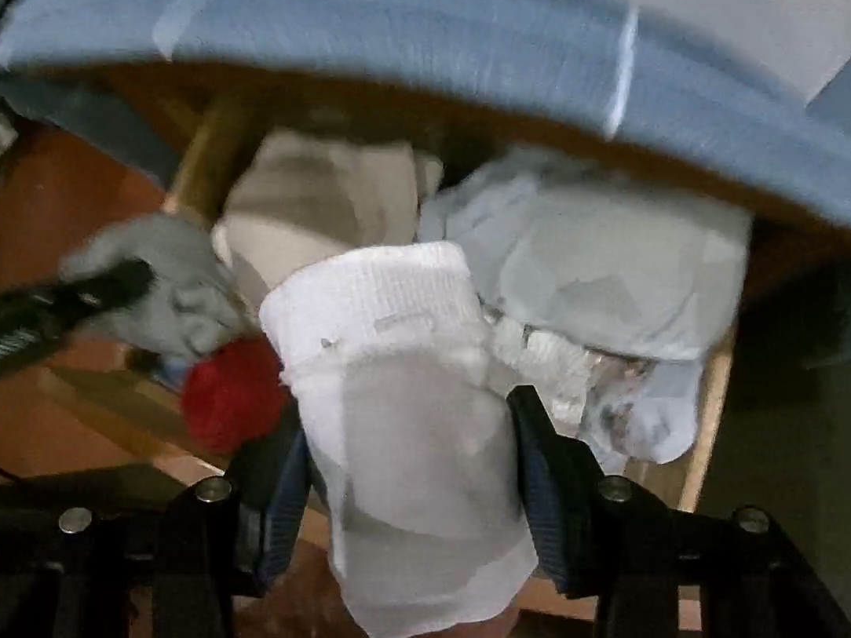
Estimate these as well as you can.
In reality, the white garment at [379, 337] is 4.6 cm wide.
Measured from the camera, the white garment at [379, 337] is 11.0 cm away.
